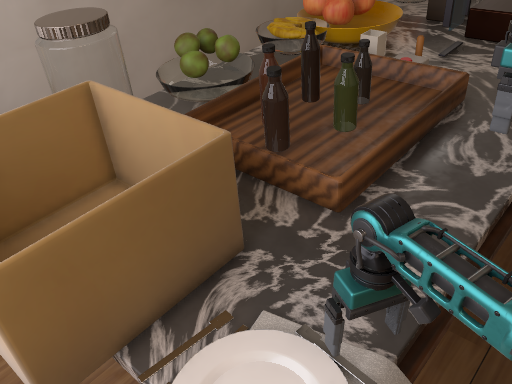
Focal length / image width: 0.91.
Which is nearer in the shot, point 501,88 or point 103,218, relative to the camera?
point 103,218

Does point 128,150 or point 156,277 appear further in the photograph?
point 128,150

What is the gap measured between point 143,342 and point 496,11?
1783 mm

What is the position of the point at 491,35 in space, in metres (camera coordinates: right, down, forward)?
(0.935, -0.622, 1.864)

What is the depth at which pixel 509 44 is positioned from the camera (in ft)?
2.37

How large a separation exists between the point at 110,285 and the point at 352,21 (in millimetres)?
1811

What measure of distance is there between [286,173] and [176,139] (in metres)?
0.29

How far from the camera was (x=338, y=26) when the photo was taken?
6.980ft

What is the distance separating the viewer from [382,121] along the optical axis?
1.37 metres

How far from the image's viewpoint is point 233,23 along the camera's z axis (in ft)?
10.49

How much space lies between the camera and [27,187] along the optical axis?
105.2 centimetres

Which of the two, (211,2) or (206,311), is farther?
(211,2)

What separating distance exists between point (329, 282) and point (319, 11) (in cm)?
134.0

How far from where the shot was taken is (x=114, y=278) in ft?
2.41

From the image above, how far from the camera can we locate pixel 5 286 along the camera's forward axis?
0.60m

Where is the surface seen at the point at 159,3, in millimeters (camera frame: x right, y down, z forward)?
(-556, -1085, 2703)

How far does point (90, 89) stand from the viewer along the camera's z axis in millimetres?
1087

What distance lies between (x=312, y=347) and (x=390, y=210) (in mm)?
311

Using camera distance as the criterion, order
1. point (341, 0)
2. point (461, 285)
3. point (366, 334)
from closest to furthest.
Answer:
point (461, 285), point (366, 334), point (341, 0)

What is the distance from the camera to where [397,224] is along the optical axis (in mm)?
553

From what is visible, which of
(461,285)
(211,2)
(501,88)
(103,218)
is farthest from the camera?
(211,2)

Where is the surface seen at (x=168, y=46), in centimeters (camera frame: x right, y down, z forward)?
(-53.2, -88.5, 285.4)

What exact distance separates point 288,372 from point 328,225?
381 millimetres
